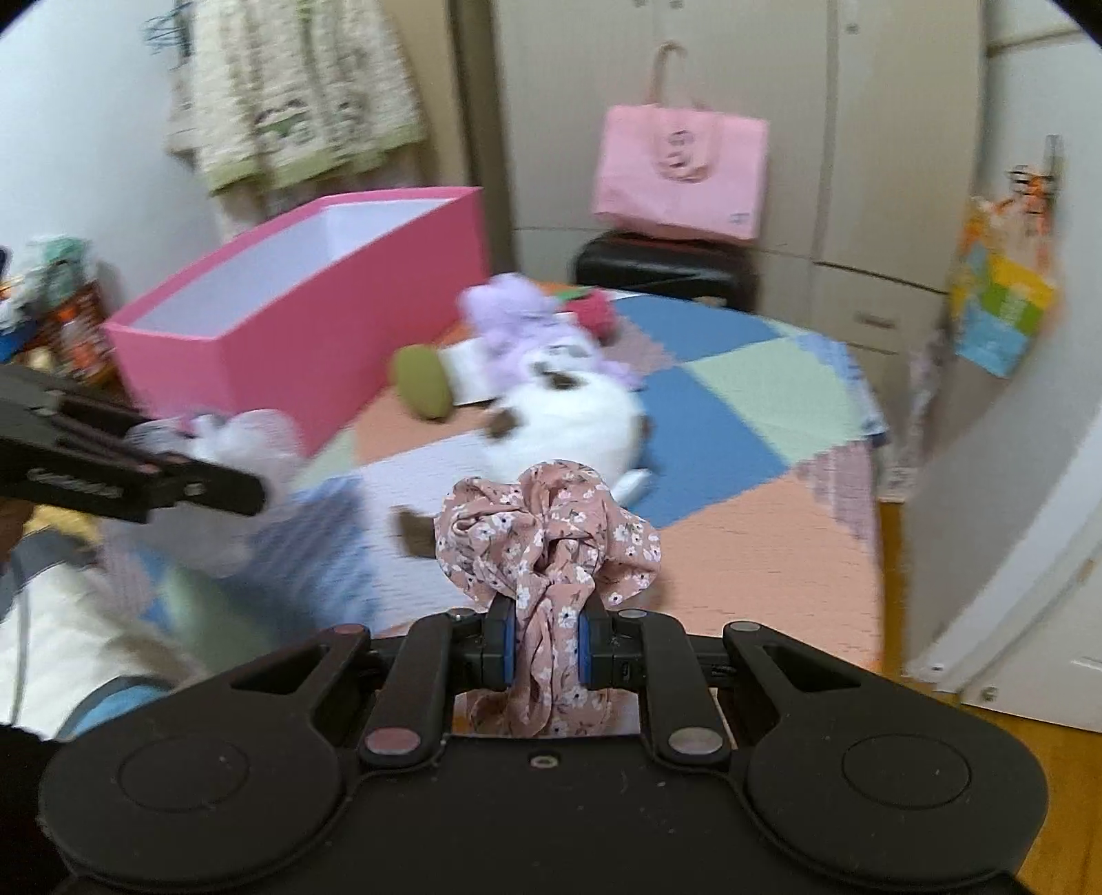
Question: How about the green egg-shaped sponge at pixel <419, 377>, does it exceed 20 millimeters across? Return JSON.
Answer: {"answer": true}

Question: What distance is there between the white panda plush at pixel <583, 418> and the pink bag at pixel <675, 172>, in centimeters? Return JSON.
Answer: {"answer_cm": 84.2}

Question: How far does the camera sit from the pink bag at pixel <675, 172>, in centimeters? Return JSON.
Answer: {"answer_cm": 82.2}

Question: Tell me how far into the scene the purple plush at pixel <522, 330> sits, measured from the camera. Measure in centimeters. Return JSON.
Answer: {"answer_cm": 30.3}

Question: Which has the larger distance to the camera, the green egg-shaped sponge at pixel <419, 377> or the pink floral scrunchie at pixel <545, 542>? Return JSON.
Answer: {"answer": "green egg-shaped sponge"}

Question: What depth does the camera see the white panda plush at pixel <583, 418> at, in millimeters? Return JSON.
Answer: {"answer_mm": 227}

